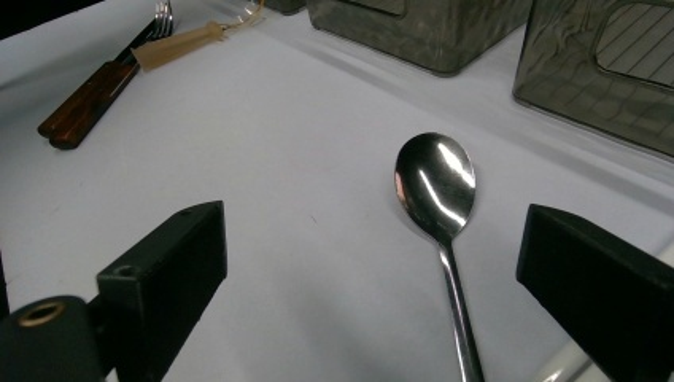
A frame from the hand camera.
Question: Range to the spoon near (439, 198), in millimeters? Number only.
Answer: 152

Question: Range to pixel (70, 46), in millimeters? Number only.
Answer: 377

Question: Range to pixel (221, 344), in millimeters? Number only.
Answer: 134

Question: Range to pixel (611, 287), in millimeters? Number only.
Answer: 65

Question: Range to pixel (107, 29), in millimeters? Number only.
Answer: 395

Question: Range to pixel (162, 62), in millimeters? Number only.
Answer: 305

